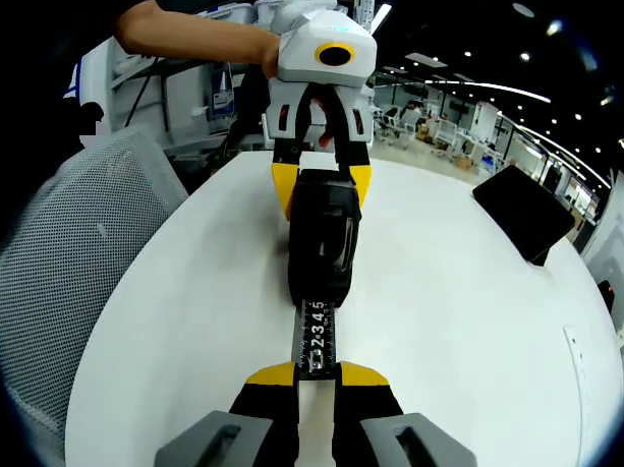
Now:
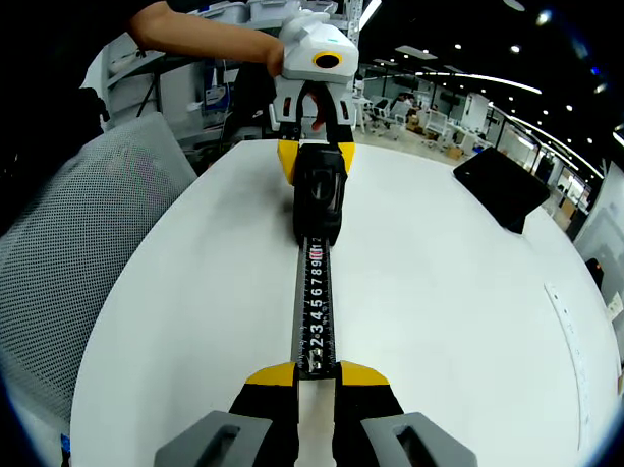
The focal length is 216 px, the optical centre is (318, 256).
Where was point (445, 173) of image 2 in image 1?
[464, 194]
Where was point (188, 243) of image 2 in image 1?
[169, 287]
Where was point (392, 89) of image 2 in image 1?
[402, 97]
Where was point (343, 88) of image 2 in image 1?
[356, 92]
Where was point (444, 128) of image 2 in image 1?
[453, 138]
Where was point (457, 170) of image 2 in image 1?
[477, 191]
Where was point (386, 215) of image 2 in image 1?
[404, 253]
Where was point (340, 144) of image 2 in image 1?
[353, 170]
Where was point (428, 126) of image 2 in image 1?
[437, 135]
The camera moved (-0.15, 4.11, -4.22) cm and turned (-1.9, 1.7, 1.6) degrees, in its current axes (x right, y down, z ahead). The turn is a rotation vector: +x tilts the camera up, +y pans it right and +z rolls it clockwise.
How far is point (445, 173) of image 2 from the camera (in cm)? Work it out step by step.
In image 1: (464, 194)
Lens distortion: too large to triangulate
Depth: about 44.1 cm
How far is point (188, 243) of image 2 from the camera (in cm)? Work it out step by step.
In image 1: (169, 287)
Lens distortion: too large to triangulate
Depth: about 20.3 cm
